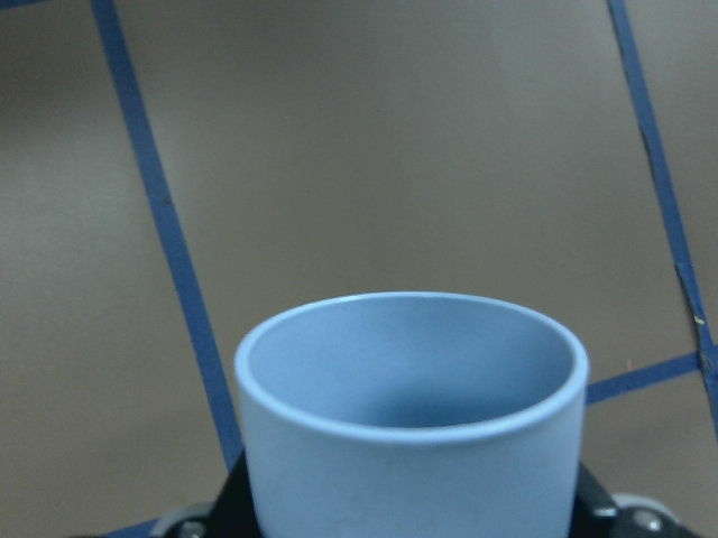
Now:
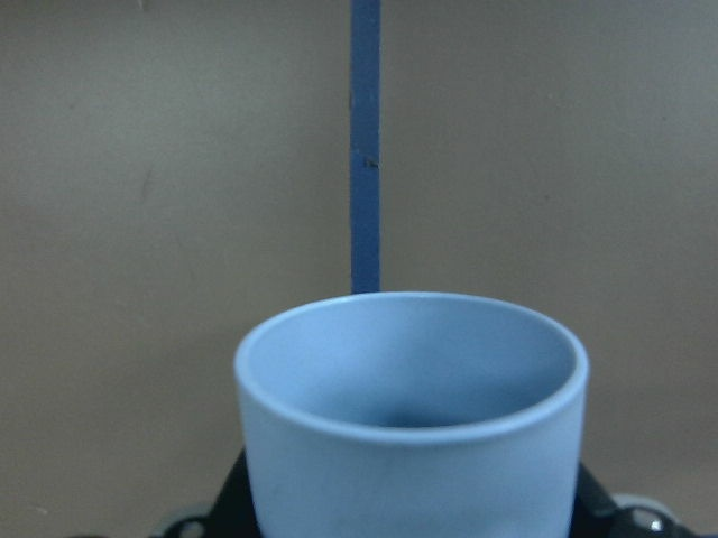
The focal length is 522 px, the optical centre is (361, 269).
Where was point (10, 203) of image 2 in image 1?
out of view
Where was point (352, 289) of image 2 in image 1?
[181, 298]
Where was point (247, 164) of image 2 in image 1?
[74, 225]
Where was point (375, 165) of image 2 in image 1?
[173, 201]
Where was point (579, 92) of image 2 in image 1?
[313, 111]
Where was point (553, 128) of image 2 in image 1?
[301, 142]
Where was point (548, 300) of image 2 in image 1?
[333, 269]
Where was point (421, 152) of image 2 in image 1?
[206, 184]
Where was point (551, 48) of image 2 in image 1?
[283, 85]
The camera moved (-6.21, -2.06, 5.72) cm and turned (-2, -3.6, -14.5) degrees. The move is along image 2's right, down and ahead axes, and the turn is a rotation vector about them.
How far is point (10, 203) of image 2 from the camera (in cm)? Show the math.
In image 1: out of view, so can't triangulate
Depth by eye ≈ 17.2 cm
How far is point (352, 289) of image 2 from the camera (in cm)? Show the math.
In image 1: (181, 298)
Lens distortion: small
Without the rotation = (181, 298) rotated by (2, 3.6, 14.5) degrees = (217, 239)
Shift in x = 217 − 352 = -135 px
Pixels from centre = 217 − 361 = -144 px
Depth = (focal length × move right − pixels from centre × move ahead) / shift = (522 × (-6.21) − (-144) × 5.72) / (-135) = (-3241.62 − (-823.68)) / (-135) = -2417.94 / (-135) = 17.9 cm
